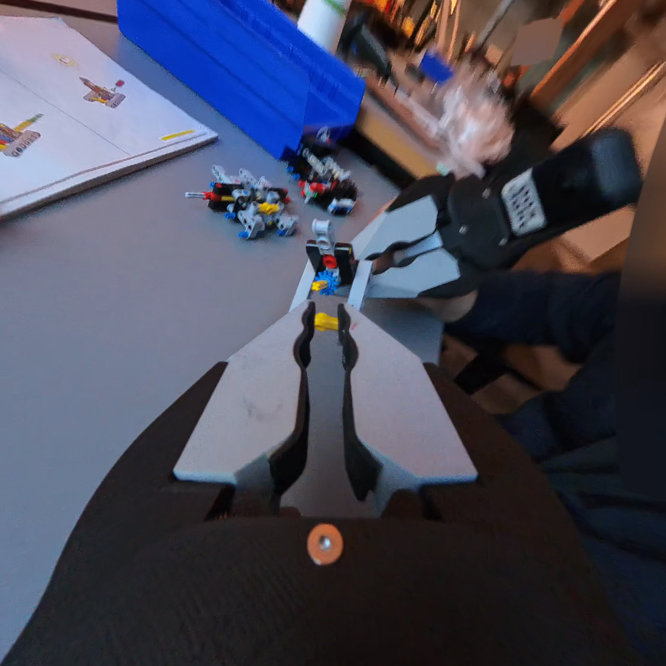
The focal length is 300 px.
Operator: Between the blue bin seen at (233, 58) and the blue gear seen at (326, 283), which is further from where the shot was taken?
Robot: The blue bin.
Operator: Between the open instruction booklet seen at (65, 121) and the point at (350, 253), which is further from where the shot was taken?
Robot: The open instruction booklet seen at (65, 121).
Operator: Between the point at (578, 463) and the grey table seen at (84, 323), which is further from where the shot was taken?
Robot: The point at (578, 463).
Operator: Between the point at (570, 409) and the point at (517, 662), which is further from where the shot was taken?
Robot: The point at (570, 409).
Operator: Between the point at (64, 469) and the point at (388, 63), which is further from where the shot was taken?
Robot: The point at (388, 63).
